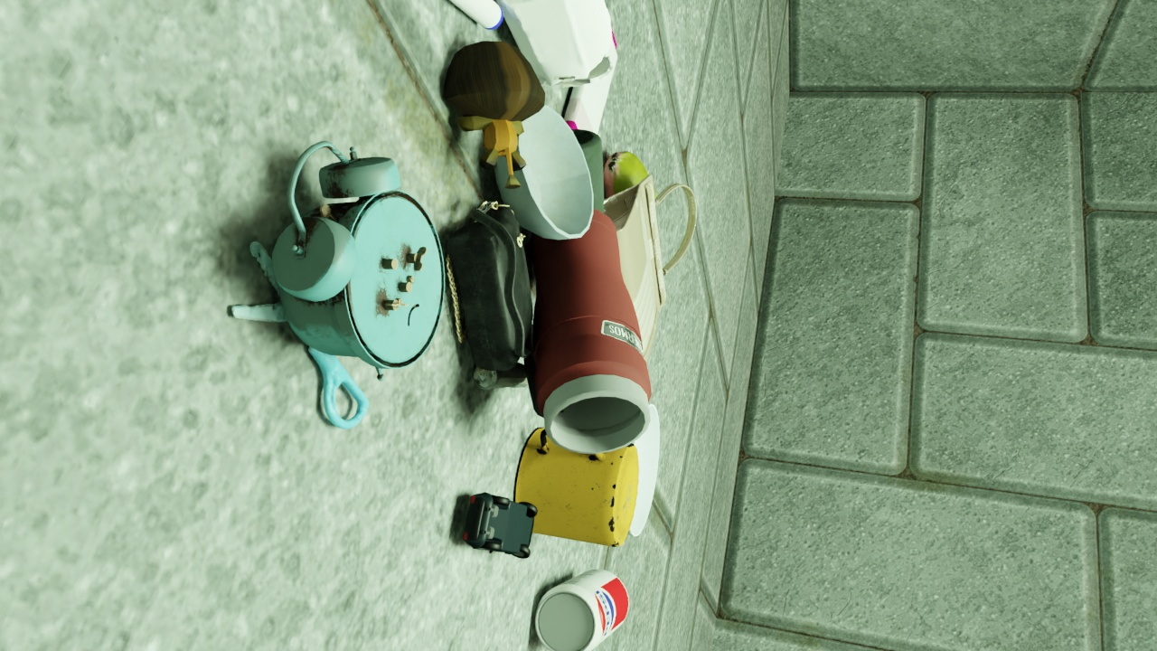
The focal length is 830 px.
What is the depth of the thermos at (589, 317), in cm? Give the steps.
Opposite edges: (563, 239), (603, 452)
Physical span across the view ≈ 17.3 cm
Span in pixels = √((603 - 563)² + (452 - 239)²) = 217 px
Depth = focal length · physical span / span in pixels = 830 · 17.3 / 217 = 66.2 cm
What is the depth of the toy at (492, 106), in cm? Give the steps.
Opposite edges: (453, 56), (526, 164)
Physical span across the view ≈ 8.9 cm
Span in pixels = √((526 - 453)² + (164 - 56)²) = 130 px
Depth = focal length · physical span / span in pixels = 830 · 8.9 / 130 = 56.8 cm
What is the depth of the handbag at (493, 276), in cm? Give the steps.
Opposite edges: (476, 207), (509, 370)
Physical span across the view ≈ 12.0 cm
Span in pixels = √((509 - 476)² + (370 - 207)²) = 166 px
Depth = focal length · physical span / span in pixels = 830 · 12.0 / 166 = 60.0 cm
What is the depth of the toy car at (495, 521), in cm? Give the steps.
Opposite edges: (465, 518), (533, 531)
Physical span across the view ≈ 5.5 cm
Span in pixels = √((533 - 465)² + (531 - 518)²) = 69 px
Depth = focal length · physical span / span in pixels = 830 · 5.5 / 69 = 66.2 cm
